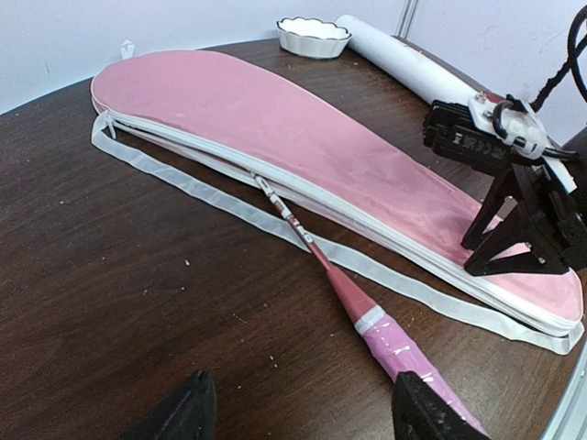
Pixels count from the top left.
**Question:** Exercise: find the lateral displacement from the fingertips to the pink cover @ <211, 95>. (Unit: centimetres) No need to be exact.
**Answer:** Left: 11 cm.

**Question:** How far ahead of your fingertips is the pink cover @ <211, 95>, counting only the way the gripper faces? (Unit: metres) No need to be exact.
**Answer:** ~0.31 m.

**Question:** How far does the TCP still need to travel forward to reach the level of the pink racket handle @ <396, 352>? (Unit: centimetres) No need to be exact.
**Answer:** ~7 cm.

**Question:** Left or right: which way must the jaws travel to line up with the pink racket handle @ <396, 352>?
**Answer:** Right.

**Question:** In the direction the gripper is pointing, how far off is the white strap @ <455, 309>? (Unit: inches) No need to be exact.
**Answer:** ~5 in.

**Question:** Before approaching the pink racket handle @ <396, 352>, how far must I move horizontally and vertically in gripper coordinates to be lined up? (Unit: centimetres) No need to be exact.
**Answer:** Right: 6 cm, down: 6 cm.

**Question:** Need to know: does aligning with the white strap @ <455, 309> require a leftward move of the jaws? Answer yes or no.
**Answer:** No.

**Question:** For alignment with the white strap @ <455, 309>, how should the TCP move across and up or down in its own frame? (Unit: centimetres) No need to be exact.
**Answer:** Right: 12 cm, down: 7 cm.

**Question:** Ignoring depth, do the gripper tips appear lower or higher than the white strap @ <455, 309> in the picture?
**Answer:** Lower.

